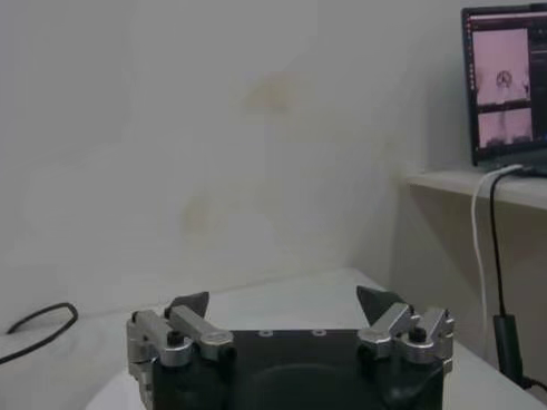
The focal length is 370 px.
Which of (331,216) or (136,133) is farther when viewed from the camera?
(331,216)

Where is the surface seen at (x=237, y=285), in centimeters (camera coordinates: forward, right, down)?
(65.3, -6.4, 14.4)

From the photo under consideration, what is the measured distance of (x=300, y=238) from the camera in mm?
671

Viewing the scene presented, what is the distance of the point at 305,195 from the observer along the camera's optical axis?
26.05 inches

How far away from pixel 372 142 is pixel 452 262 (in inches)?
12.39

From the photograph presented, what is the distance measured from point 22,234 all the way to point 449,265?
0.786 meters

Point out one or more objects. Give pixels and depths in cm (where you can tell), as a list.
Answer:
- black cable [22, 353]
- laptop [543, 83]: 66.3 cm

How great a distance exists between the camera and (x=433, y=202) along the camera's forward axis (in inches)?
28.79

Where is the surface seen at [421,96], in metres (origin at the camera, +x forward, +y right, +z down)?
(0.693, 0.277, -0.203)

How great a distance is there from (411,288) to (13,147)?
2.443 ft

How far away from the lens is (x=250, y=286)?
655 millimetres

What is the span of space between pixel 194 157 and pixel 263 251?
20.3 centimetres

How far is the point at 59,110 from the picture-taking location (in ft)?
1.770

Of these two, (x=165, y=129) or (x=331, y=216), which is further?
(x=331, y=216)

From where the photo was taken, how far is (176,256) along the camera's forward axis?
619 mm

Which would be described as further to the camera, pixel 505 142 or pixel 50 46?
pixel 505 142

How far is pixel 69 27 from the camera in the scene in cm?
52.6

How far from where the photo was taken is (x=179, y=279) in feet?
2.052
